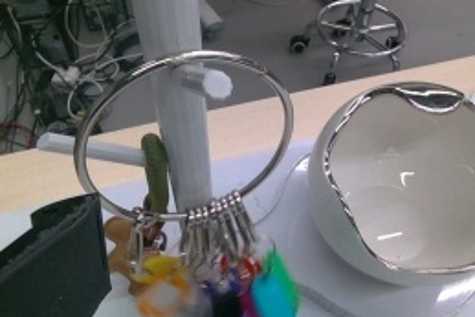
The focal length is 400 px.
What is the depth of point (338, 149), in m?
0.288
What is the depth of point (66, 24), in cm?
132.5
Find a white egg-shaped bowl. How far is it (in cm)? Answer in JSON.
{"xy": [415, 165], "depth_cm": 30.5}
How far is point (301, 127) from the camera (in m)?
0.401
